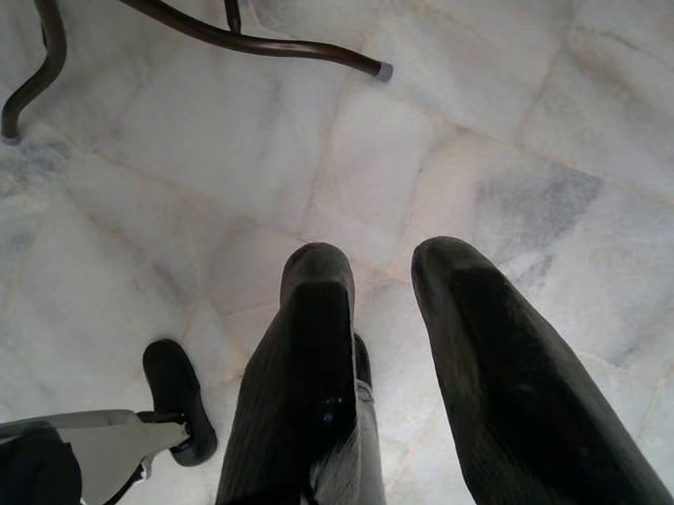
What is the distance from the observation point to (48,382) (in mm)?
683

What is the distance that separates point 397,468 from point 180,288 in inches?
16.92

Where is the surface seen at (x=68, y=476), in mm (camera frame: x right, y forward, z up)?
(-211, 331, -178)

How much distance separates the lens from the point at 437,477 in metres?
0.62

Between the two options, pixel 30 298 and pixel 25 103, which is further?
pixel 30 298

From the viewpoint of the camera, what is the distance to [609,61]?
0.64 metres

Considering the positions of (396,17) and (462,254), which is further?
(396,17)

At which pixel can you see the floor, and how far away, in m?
(506, 126), 0.647 m

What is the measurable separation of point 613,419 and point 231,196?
0.66 meters

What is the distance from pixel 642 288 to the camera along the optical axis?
0.62 meters

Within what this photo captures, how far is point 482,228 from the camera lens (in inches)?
25.23

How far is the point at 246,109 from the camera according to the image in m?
0.68

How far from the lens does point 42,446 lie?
0.32 metres

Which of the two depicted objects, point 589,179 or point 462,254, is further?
point 589,179

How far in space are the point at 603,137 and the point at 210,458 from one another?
77.1 centimetres

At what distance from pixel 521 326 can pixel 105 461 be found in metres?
0.44

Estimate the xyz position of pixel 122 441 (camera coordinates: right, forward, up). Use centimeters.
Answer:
(-21.3, 41.6, -19.1)

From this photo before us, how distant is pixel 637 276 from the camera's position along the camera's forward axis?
62.2 cm
